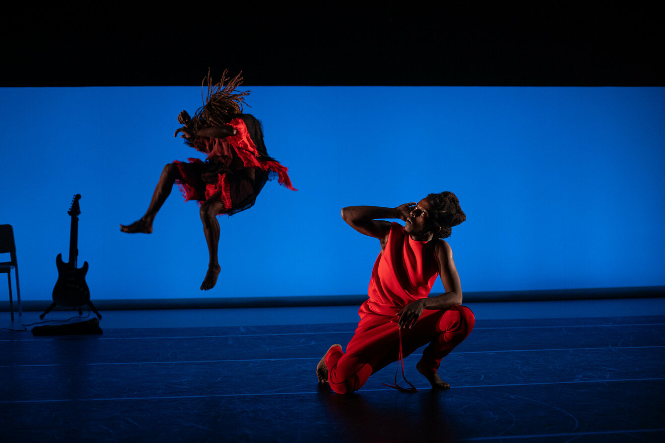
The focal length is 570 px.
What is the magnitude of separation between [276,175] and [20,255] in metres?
4.18

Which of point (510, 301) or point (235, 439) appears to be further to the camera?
point (510, 301)

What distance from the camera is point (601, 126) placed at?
6.17m

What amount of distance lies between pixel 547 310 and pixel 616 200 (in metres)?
1.63

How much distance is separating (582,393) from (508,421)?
2.01 feet

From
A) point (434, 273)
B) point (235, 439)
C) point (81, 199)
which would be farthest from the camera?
point (81, 199)

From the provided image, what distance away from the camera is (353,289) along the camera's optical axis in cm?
606

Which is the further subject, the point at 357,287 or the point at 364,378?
the point at 357,287

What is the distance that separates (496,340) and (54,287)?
3614mm

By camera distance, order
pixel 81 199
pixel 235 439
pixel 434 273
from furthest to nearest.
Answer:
1. pixel 81 199
2. pixel 434 273
3. pixel 235 439

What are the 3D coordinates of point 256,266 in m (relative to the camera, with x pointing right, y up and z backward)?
(-0.78, -0.46, -5.92)

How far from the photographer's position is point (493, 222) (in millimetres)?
6047

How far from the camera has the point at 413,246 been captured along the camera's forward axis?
8.66 ft

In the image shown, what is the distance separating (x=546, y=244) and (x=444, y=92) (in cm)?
195

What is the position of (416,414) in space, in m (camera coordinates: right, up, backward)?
(0.34, -0.79, -2.34)

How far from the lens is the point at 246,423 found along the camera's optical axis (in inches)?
89.3

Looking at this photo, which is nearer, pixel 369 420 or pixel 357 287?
pixel 369 420

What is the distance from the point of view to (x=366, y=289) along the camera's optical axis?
6.14 meters

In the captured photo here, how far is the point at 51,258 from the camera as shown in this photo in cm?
581

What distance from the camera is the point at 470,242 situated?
6.03 m

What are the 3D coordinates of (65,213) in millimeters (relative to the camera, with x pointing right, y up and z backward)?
(-2699, 85, -5801)

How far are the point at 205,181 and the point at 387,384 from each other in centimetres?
134

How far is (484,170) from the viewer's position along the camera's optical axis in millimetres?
6039
